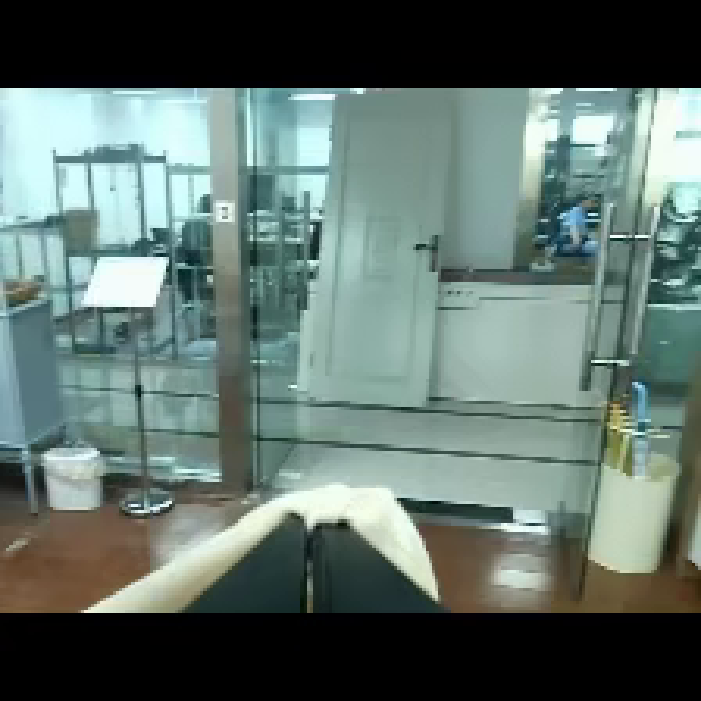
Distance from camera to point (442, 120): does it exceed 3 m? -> no
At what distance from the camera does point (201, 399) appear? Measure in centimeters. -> 257.8 cm
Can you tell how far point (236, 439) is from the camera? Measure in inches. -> 101.6 in
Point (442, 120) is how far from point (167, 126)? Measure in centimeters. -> 91.6 cm
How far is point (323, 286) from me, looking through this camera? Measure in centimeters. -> 267.2 cm
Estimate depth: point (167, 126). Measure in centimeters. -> 229.7 cm
